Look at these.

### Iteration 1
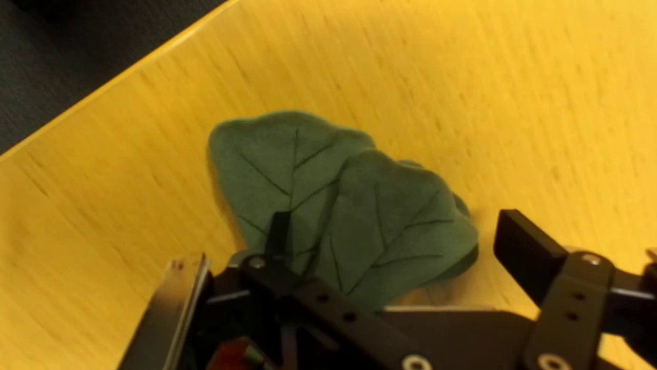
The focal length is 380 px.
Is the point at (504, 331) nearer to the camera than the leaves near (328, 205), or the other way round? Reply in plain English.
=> In the comparison between the leaves near (328, 205) and the point at (504, 331), the closer to the camera is the point at (504, 331).
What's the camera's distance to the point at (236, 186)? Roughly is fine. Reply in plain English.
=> From the viewpoint of this photo, the point at (236, 186) is 0.16m away.
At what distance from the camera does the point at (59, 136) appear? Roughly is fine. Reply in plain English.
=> The point at (59, 136) sits 0.15m from the camera.
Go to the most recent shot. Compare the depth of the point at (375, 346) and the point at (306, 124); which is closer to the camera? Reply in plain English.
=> Of the point at (375, 346) and the point at (306, 124), nearest the camera position is the point at (375, 346).

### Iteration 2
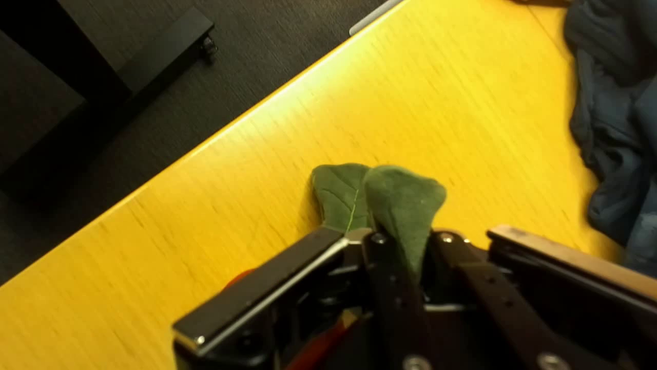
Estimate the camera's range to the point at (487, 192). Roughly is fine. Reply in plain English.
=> The distance from the camera to the point at (487, 192) is 0.29m.

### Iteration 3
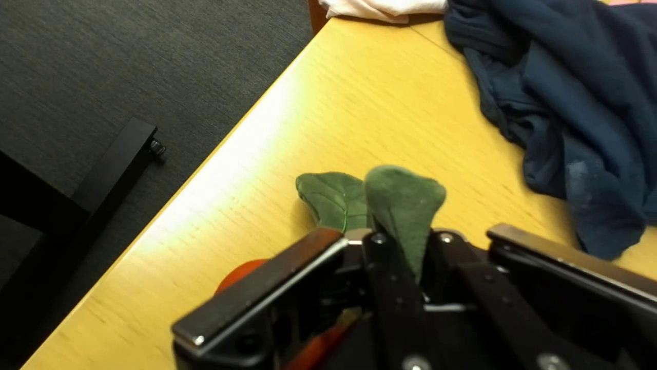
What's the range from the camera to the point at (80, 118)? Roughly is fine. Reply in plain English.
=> The z-distance from the camera to the point at (80, 118) is 1.04m.
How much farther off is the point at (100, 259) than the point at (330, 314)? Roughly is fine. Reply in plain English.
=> The front-to-back separation from the point at (330, 314) back to the point at (100, 259) is 0.82m.

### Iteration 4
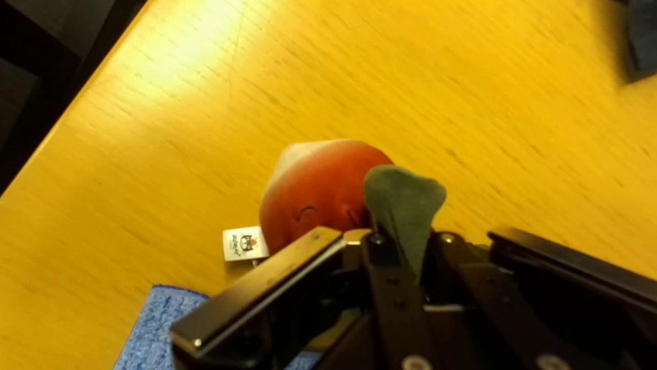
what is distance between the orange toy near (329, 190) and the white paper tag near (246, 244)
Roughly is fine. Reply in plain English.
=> Taking depth into account, the orange toy near (329, 190) and the white paper tag near (246, 244) are 0.09m apart.
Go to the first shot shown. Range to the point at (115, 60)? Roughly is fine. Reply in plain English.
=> The point at (115, 60) sits 0.84m from the camera.
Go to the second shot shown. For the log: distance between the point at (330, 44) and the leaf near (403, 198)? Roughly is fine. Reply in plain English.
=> The point at (330, 44) and the leaf near (403, 198) are 1.05m apart.
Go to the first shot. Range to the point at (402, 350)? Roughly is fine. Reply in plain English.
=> The point at (402, 350) is at a depth of 0.07m.
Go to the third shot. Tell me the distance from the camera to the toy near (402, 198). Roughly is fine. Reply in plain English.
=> The toy near (402, 198) appears at a camera distance of 0.14m.
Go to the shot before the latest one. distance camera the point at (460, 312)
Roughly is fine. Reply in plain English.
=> The image puts the point at (460, 312) at a depth of 0.10m.
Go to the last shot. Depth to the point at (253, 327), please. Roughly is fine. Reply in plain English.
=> The estimated depth of the point at (253, 327) from the camera is 0.09m.
